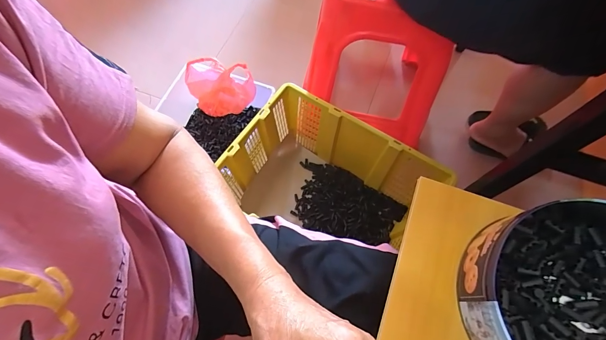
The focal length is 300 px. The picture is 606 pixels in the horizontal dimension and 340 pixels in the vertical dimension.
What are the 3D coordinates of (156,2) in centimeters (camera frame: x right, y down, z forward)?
(-81.7, -94.0, 170.1)

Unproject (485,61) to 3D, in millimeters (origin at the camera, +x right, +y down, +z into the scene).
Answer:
(629, -376, 1049)

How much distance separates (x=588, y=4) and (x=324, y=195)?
0.66 meters

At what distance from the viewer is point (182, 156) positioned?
30.8 centimetres

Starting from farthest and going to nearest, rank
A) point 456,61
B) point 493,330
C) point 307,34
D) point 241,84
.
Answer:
point 307,34, point 456,61, point 241,84, point 493,330

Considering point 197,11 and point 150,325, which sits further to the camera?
point 197,11

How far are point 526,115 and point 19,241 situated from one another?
3.299 feet

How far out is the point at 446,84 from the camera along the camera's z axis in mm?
1205

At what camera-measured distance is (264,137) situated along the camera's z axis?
79.6cm

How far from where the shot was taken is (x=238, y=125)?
95.6 cm

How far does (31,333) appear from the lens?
0.16 meters

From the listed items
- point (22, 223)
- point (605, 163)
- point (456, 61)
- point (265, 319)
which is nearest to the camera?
point (22, 223)

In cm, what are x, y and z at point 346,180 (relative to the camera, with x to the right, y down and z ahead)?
(12.9, 3.2, 90.1)

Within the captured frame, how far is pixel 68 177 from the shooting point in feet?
0.60

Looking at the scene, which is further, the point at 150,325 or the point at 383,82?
the point at 383,82

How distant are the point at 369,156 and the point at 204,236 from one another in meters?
0.59

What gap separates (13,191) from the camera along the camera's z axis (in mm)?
155

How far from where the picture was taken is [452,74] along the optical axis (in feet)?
3.83

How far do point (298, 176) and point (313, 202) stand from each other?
0.09m

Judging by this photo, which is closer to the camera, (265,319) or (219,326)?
(265,319)

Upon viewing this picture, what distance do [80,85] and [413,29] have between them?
0.56 metres

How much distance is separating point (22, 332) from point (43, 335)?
0.46 inches

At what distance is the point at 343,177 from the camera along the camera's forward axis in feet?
2.99
